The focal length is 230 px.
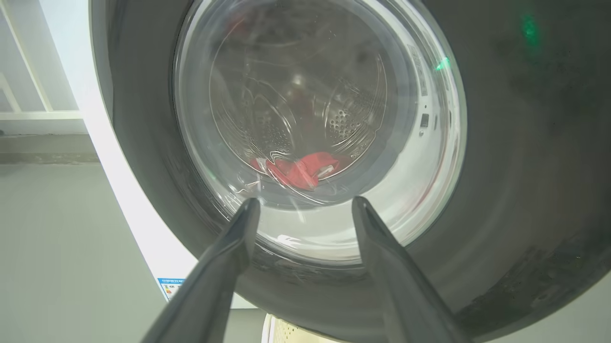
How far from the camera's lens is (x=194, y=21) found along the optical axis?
25.6cm

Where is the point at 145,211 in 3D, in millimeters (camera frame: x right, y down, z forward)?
(-263, 72, 371)

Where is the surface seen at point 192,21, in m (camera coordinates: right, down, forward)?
(-0.130, -0.167, 0.257)

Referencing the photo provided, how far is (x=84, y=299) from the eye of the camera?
1.828 feet

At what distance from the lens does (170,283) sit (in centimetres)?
47.2

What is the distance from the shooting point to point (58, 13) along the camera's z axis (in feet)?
0.780

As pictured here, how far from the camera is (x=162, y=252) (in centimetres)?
42.3

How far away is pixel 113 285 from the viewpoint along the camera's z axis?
0.583 metres

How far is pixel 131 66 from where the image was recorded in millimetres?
251

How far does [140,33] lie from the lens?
0.245 metres

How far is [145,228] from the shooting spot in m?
0.390

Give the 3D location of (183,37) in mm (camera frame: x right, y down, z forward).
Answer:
(-140, -148, 255)

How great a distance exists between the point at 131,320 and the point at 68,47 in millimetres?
582
